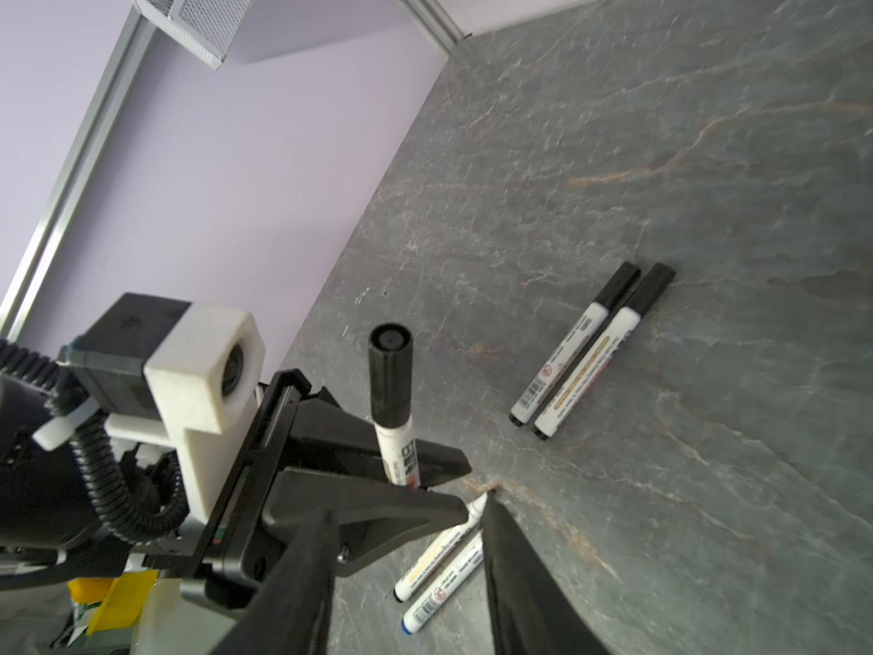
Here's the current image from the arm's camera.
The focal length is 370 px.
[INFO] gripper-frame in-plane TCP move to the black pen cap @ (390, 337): 0.2 inches left / 1.3 inches up.
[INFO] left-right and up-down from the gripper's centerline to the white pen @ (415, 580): 0.3 inches right / 8.9 inches down.
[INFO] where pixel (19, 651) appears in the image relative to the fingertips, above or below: Below.
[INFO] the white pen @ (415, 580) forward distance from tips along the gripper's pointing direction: 4.5 inches.
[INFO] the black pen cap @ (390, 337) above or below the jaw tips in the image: Above.
